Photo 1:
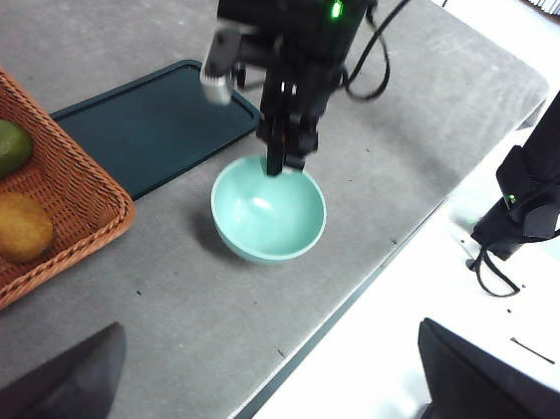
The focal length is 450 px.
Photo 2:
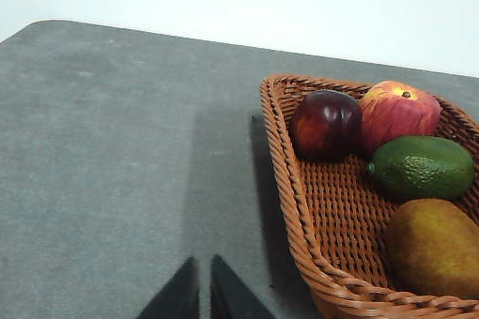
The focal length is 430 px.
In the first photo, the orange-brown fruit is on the left.
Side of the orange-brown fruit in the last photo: right.
